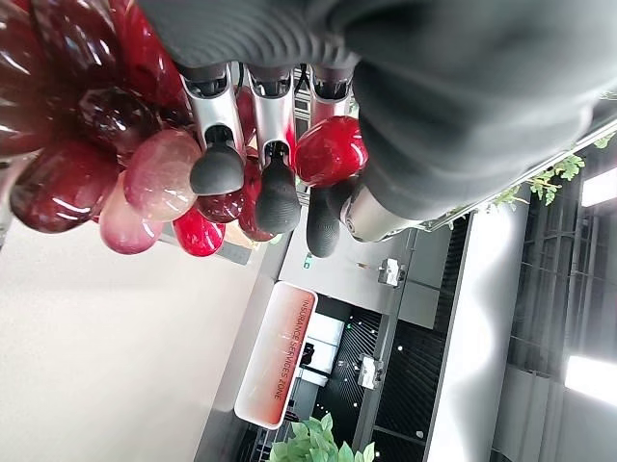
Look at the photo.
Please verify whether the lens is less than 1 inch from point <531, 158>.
No.
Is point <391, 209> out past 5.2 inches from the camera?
No.
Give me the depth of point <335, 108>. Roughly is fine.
Approximately 5 inches.
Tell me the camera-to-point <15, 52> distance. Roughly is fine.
Approximately 4 inches.
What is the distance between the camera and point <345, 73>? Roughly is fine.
Approximately 4 inches.
